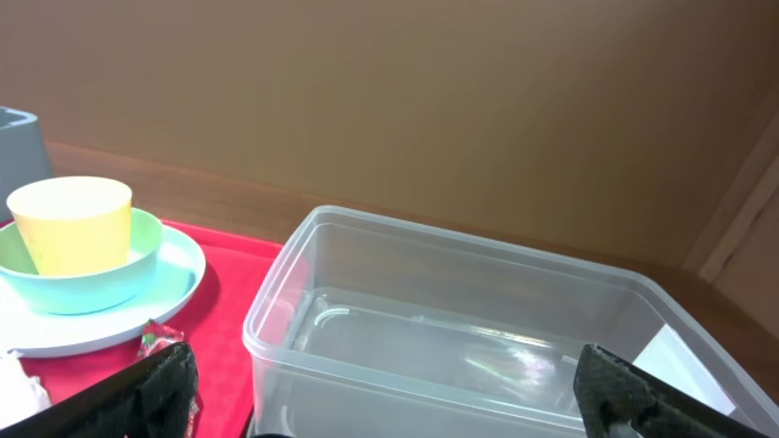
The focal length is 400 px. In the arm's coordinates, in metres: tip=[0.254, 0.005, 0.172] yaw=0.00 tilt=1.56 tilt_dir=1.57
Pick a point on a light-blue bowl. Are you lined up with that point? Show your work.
Light-blue bowl: at (63, 293)
Going straight down, the gripper lands: below the image
Gap right in the image ≈ -0.218 m
Gap up in the image ≈ 0.170 m
Image right, in the arm's axes = (cos(yaw), sin(yaw)) = (cos(0.00), sin(0.00)) = (1.000, 0.000)
Image up, in the arm's axes = (-sin(yaw), cos(yaw)) = (0.000, 1.000)
Move = gap right * image right + gap up * image up = -0.218 * (1.000, 0.000) + 0.170 * (0.000, 1.000) = (-0.218, 0.170) m
New position = tip + move = (0.254, 0.005) + (-0.218, 0.170) = (0.036, 0.175) m
Distance to move = sqrt((-0.218)^2 + 0.170^2) = 0.276 m
Lined up (within 0.02 m)? 0.276 >= 0.02, so no
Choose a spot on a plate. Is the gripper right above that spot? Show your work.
Plate: at (44, 335)
Going straight down, the gripper lands: below the image
Gap right in the image ≈ -0.220 m
Gap up in the image ≈ 0.150 m
Image right, in the arm's axes = (cos(yaw), sin(yaw)) = (cos(0.00), sin(0.00)) = (1.000, 0.000)
Image up, in the arm's axes = (-sin(yaw), cos(yaw)) = (0.000, 1.000)
Move = gap right * image right + gap up * image up = -0.220 * (1.000, 0.000) + 0.150 * (0.000, 1.000) = (-0.220, 0.150) m
New position = tip + move = (0.254, 0.005) + (-0.220, 0.150) = (0.034, 0.155) m
Distance to move = sqrt((-0.220)^2 + 0.150^2) = 0.266 m
Lined up (within 0.02 m)? 0.266 >= 0.02, so no
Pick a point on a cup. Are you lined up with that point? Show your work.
Cup: at (68, 208)
Going straight down, the gripper lands: below the image
Gap right in the image ≈ -0.224 m
Gap up in the image ≈ 0.195 m
Image right, in the arm's axes = (cos(yaw), sin(yaw)) = (cos(0.00), sin(0.00)) = (1.000, 0.000)
Image up, in the arm's axes = (-sin(yaw), cos(yaw)) = (0.000, 1.000)
Move = gap right * image right + gap up * image up = -0.224 * (1.000, 0.000) + 0.195 * (0.000, 1.000) = (-0.224, 0.195) m
New position = tip + move = (0.254, 0.005) + (-0.224, 0.195) = (0.030, 0.200) m
Distance to move = sqrt((-0.224)^2 + 0.195^2) = 0.297 m
Lined up (within 0.02 m)? 0.297 >= 0.02, so no
